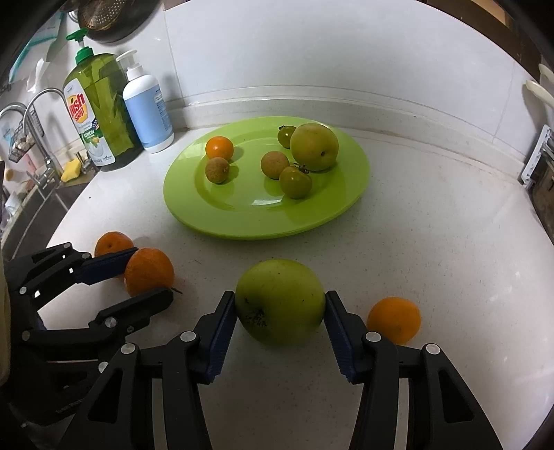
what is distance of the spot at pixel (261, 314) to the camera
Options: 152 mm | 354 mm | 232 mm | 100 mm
100 mm
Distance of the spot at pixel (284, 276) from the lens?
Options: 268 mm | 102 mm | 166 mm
102 mm
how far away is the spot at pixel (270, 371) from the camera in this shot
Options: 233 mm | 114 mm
114 mm
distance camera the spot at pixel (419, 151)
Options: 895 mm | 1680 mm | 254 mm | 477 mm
254 mm
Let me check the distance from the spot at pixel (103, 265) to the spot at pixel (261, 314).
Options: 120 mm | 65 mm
120 mm
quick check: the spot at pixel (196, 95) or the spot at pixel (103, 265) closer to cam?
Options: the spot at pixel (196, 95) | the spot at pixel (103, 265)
the spot at pixel (103, 265)
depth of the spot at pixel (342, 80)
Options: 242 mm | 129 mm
242 mm
